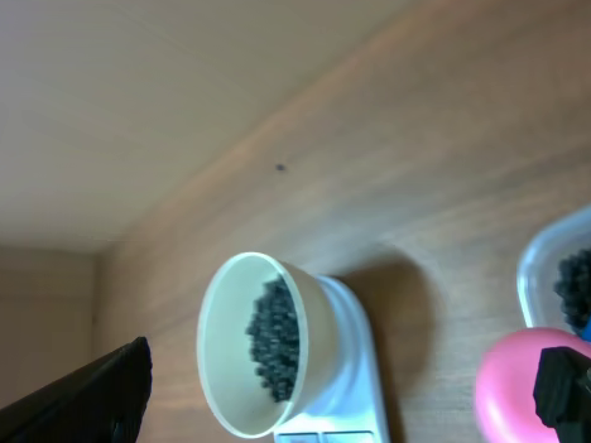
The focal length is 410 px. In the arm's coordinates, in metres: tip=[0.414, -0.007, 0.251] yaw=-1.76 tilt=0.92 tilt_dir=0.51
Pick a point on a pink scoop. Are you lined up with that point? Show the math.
Pink scoop: at (510, 424)
Going straight down, the gripper lands at: (546, 334)
Offset right in the image ≈ -0.014 m
Offset up in the image ≈ -0.040 m
Image right, in the arm's axes = (cos(yaw), sin(yaw)) = (cos(-1.76), sin(-1.76)) = (-0.188, -0.982)
Image up, in the arm's axes = (-sin(yaw), cos(yaw)) = (0.982, -0.188)
Move = offset right · image right + offset up · image up = -0.014 · (-0.188, -0.982) + (-0.040) · (0.982, -0.188) = (-0.037, 0.021) m
Goal = tip + move = (0.414, -0.007) + (-0.037, 0.021) = (0.377, 0.014) m
Distance to move = √((-0.037)² + 0.021²) = 0.043 m
Lined up (within 0.02 m)? 0.043 ≥ 0.02, so no
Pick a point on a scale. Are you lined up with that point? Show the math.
Scale: at (342, 418)
Going straight down, the gripper lands at: (546, 334)
Offset right in the image ≈ -0.218 m
Offset up in the image ≈ -0.091 m
Image right, in the arm's axes = (cos(yaw), sin(yaw)) = (cos(-1.76), sin(-1.76)) = (-0.188, -0.982)
Image up, in the arm's axes = (-sin(yaw), cos(yaw)) = (0.982, -0.188)
Move = offset right · image right + offset up · image up = -0.218 · (-0.188, -0.982) + (-0.091) · (0.982, -0.188) = (-0.048, 0.231) m
Goal = tip + move = (0.414, -0.007) + (-0.048, 0.231) = (0.366, 0.224) m
Distance to move = √((-0.048)² + 0.231²) = 0.236 m
Lined up (within 0.02 m)? 0.236 ≥ 0.02, so no
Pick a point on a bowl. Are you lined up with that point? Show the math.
Bowl: at (246, 410)
Going straight down, the gripper lands at: (546, 334)
Offset right in the image ≈ -0.297 m
Offset up in the image ≈ -0.086 m
Image right, in the arm's axes = (cos(yaw), sin(yaw)) = (cos(-1.76), sin(-1.76)) = (-0.188, -0.982)
Image up, in the arm's axes = (-sin(yaw), cos(yaw)) = (0.982, -0.188)
Move = offset right · image right + offset up · image up = -0.297 · (-0.188, -0.982) + (-0.086) · (0.982, -0.188) = (-0.029, 0.308) m
Goal = tip + move = (0.414, -0.007) + (-0.029, 0.308) = (0.385, 0.301) m
Distance to move = √((-0.029)² + 0.308²) = 0.309 m
Lined up (within 0.02 m)? 0.309 ≥ 0.02, so no
